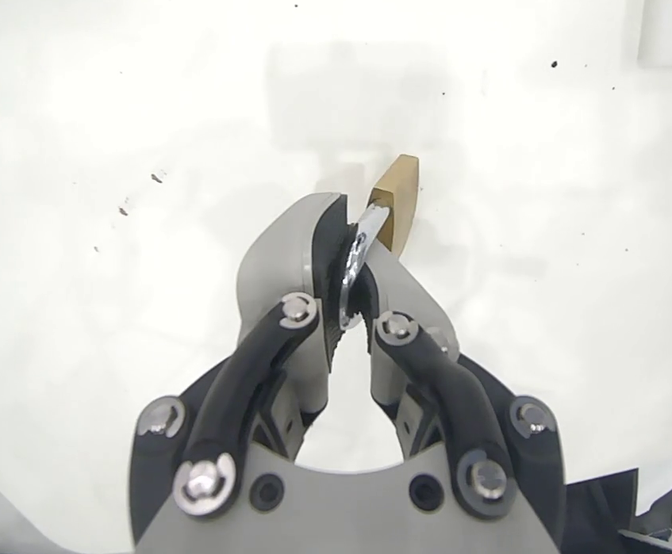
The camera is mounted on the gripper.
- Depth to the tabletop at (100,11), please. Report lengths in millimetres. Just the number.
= 131
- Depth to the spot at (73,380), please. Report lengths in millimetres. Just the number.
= 227
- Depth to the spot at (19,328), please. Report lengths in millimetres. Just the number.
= 210
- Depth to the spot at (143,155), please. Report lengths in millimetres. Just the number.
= 158
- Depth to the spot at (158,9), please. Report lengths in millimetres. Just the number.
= 130
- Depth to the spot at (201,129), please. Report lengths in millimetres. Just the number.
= 151
